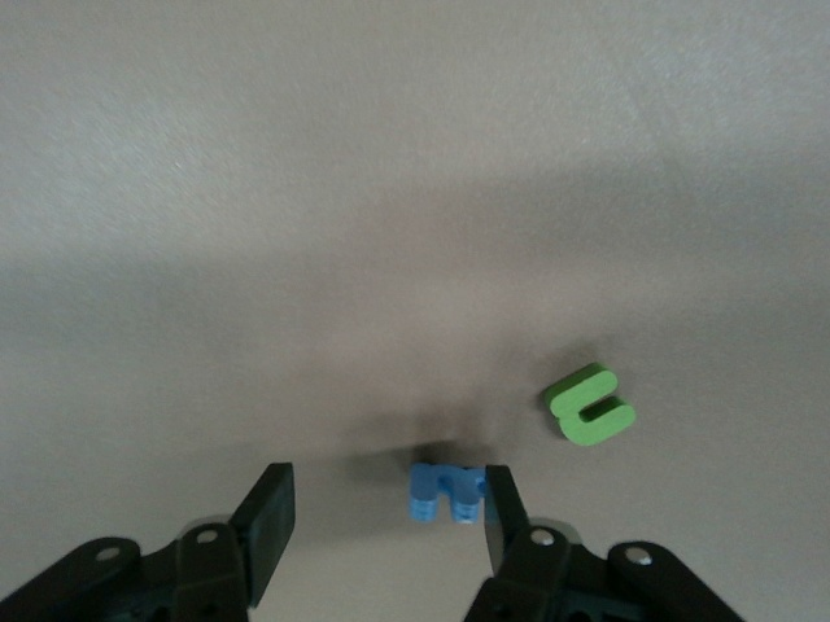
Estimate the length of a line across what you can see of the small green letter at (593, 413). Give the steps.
Real size: about 2.5 cm
Endpoints: (572, 375), (607, 438)
Size in the image = sqrt((607 - 572)^2 + (438 - 375)^2) = 72 px
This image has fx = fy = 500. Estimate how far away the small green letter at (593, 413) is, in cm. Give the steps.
Depth = focal length * real size / size in the image = 500 * 2.5 / 72 = 17.4 cm
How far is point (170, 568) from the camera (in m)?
0.109
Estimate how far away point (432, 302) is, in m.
0.166
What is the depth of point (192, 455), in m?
0.178
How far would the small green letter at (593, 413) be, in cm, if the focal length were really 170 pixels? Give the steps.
Depth = focal length * real size / size in the image = 170 * 2.5 / 72 = 5.9 cm
